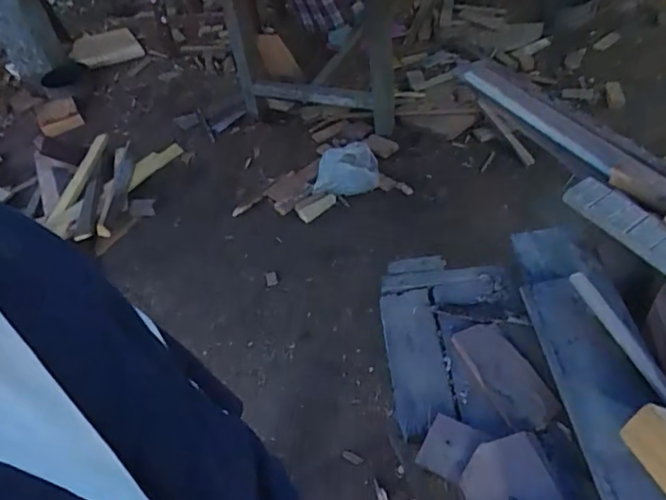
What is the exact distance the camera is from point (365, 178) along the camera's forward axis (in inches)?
70.13

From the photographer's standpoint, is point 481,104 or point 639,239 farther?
point 481,104

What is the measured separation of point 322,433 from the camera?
1264 mm

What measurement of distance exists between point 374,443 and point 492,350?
677 mm

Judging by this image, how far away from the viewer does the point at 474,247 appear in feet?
4.73

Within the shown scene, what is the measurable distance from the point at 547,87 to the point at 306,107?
3.811ft

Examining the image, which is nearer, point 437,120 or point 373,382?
point 373,382

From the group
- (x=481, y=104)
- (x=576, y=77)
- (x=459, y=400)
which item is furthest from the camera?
(x=576, y=77)

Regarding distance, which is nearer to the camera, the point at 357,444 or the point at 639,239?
the point at 639,239

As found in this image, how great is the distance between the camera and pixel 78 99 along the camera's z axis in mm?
2390

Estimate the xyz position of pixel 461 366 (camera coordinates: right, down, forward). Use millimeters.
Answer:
(139, 126, 606)

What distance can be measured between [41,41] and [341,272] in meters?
1.77

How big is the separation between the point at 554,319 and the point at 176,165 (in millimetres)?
1806

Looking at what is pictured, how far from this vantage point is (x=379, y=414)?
4.066 ft

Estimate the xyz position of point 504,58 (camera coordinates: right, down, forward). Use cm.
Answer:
(82.5, -92.5, 270.9)

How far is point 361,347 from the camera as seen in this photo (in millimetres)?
1363

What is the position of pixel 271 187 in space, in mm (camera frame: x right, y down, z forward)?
(-202, -205, 1835)

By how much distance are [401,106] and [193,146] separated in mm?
874

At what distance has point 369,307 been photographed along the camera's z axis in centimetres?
141.0

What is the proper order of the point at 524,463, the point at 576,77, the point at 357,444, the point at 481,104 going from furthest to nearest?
the point at 576,77 → the point at 481,104 → the point at 357,444 → the point at 524,463

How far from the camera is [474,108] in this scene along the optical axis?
204.2 centimetres

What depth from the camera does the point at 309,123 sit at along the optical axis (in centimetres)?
227.7

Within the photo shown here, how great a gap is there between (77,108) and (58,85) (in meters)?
0.24
